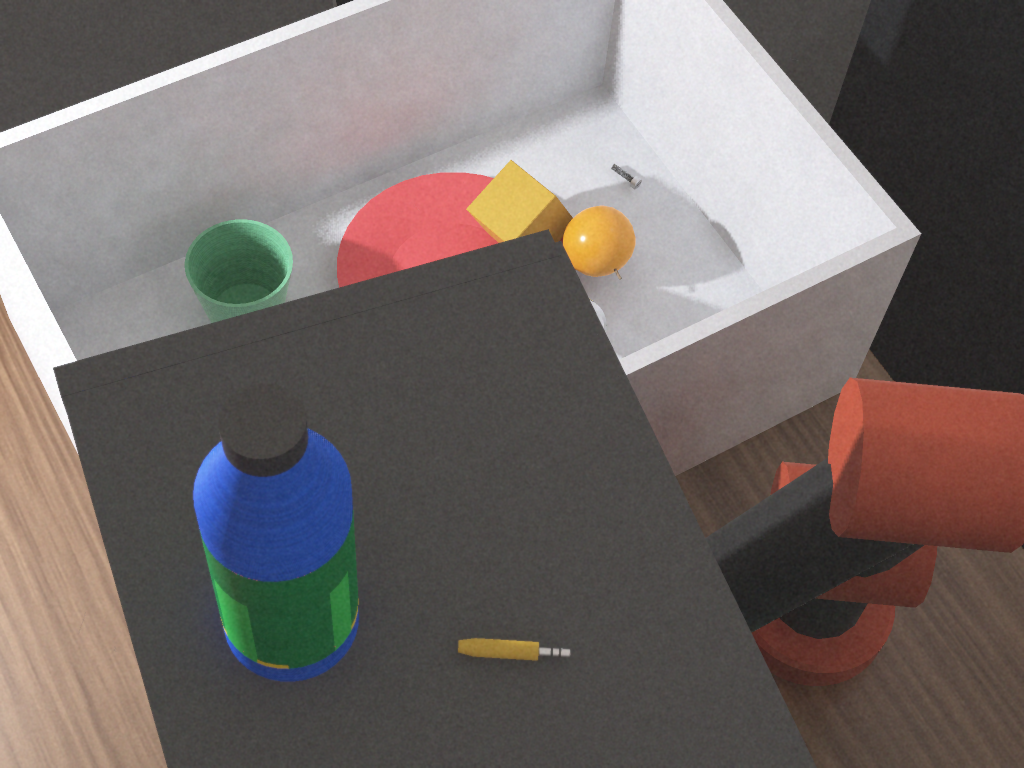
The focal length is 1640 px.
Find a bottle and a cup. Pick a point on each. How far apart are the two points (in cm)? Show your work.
Bottle: pixel (279, 536), depth ≈ 58.5 cm
Cup: pixel (238, 268), depth ≈ 140.1 cm
Gap across the image ≈ 21.5 cm
Depth gap = 140.1 - 58.5 = 81.6 cm
Total distance = √(gap across the image² + depth gap²) = √(21.5² + 81.6²) = 84.4 cm
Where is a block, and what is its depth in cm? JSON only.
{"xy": [518, 206], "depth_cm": 139.0}
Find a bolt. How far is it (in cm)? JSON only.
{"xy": [627, 176], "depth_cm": 149.6}
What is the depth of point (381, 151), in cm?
146.2
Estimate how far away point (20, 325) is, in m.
1.30
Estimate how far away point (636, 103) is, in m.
1.51
